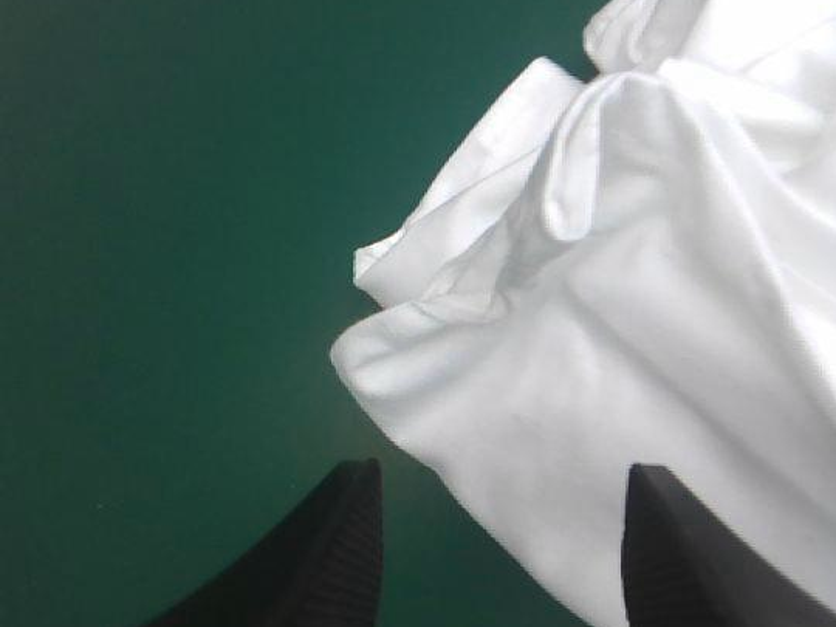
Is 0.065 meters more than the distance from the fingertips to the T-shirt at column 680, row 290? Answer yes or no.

No

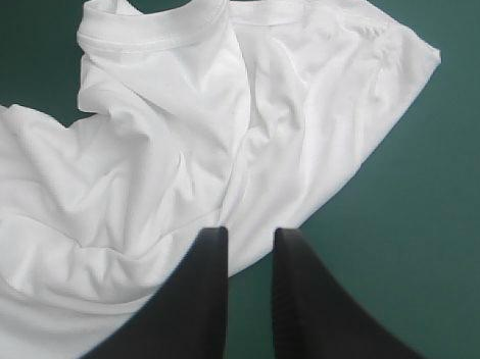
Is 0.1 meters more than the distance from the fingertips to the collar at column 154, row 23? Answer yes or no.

No

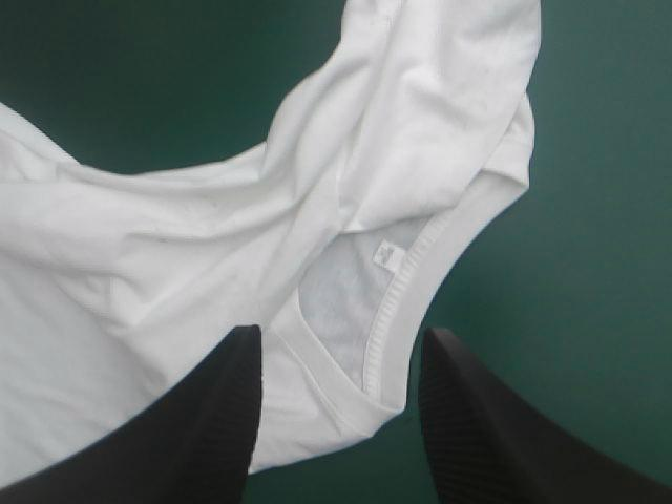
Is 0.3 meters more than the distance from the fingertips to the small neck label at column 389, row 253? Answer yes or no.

Yes

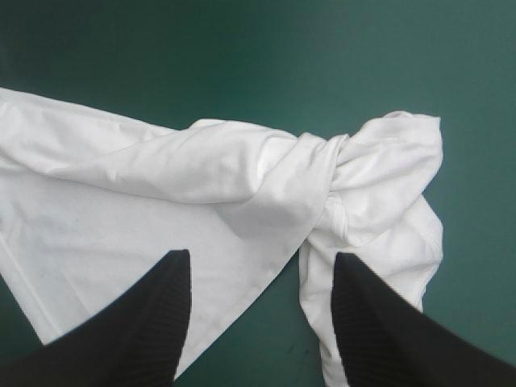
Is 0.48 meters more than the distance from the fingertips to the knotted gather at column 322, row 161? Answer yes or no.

Yes

